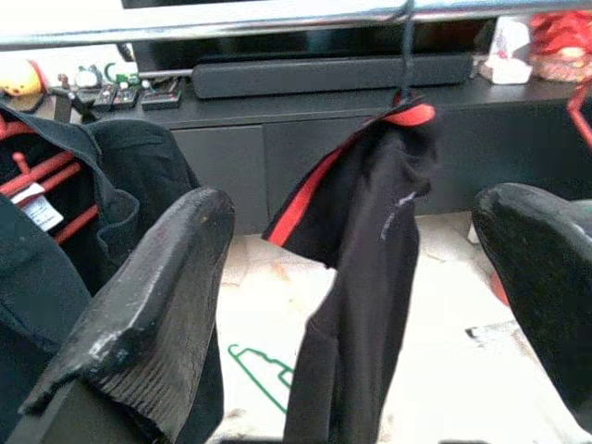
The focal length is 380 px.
(1) Which is nearest the camera out of point [513, 38] and point [566, 303]?
Solution: point [566, 303]
(2) Which is closest to the camera between point [556, 359] and point [69, 74]?
Solution: point [556, 359]
(3) Depth reading at point [578, 361], in millimeters?
Solution: about 67 mm
(4) What depth does the camera see point [39, 190] at, in millimeters?
Solution: about 276 mm
(5) Can you tell if point [21, 140] is more than 140 mm away from the camera?
Solution: yes
